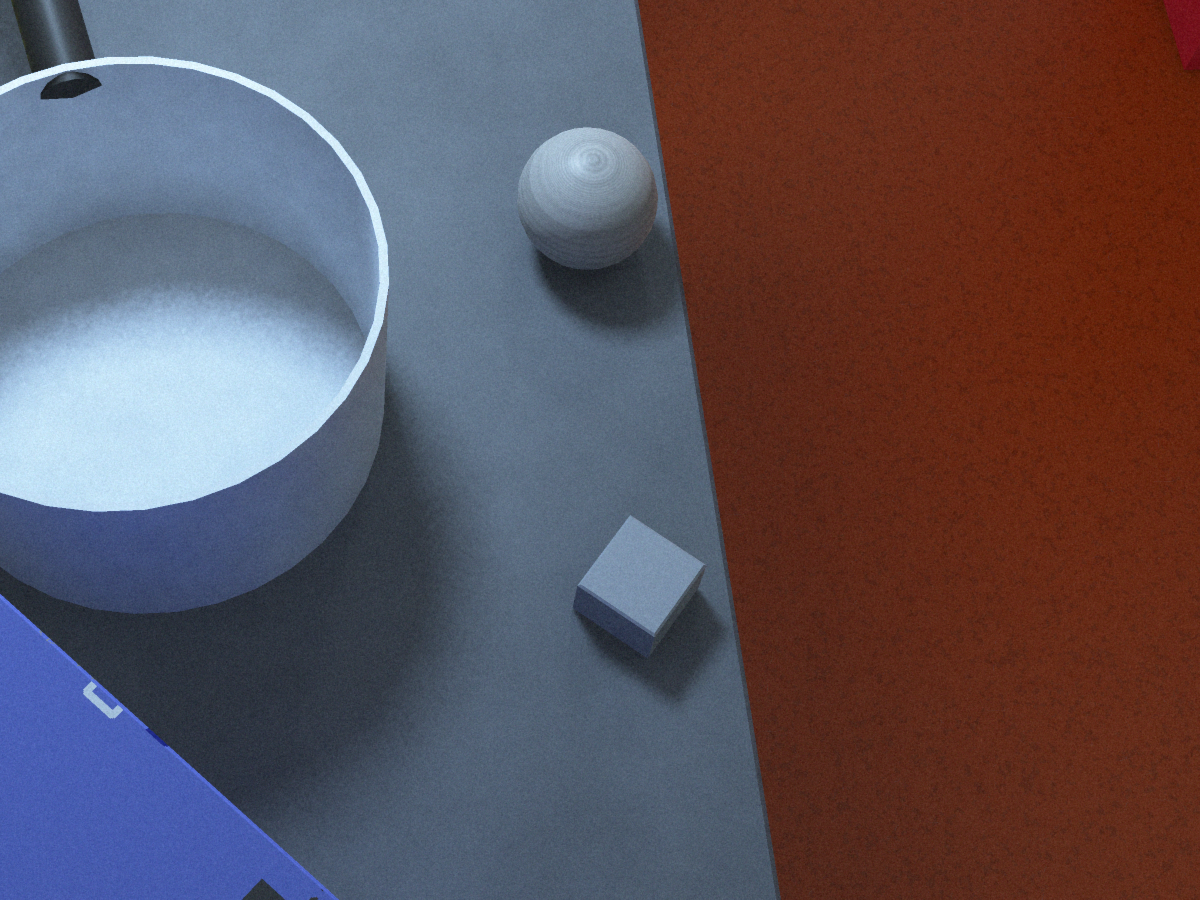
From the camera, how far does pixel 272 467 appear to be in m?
0.615

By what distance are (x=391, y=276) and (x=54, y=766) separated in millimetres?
400

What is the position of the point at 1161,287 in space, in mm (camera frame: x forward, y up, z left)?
(1774, 146, -505)

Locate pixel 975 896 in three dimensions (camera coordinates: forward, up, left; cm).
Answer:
(151.9, -34.4, -28.9)

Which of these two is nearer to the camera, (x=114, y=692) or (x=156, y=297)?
(x=114, y=692)

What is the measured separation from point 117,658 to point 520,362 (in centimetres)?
18.4

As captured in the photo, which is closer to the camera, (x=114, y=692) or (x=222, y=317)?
(x=114, y=692)

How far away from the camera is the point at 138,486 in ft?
2.310

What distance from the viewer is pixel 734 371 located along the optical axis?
169.8cm

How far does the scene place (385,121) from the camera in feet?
2.576

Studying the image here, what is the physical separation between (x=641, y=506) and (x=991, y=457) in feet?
3.324

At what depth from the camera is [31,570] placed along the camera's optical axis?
66.9 cm

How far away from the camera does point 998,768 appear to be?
1.565 meters

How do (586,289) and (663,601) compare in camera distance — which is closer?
(663,601)

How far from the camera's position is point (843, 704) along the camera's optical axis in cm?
157.7

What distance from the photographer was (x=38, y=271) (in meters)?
0.738

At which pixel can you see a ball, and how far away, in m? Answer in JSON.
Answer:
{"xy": [587, 198], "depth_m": 0.720}

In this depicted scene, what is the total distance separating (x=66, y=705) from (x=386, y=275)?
287 mm
